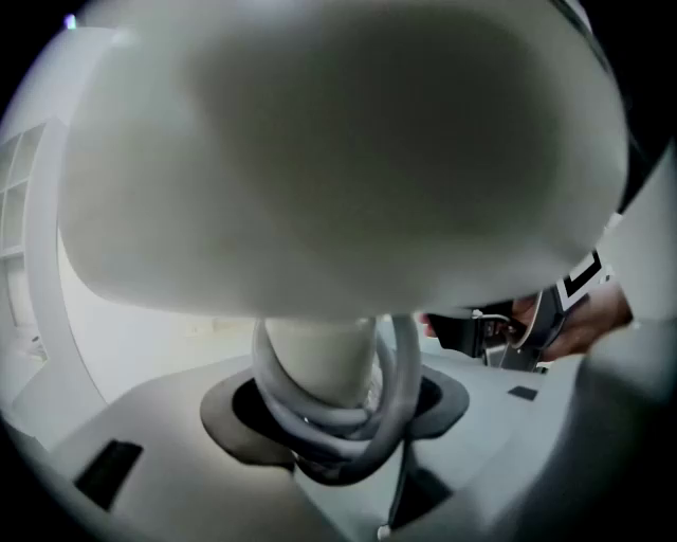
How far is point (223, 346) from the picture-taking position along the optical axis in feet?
1.819

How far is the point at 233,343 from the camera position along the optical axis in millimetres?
591
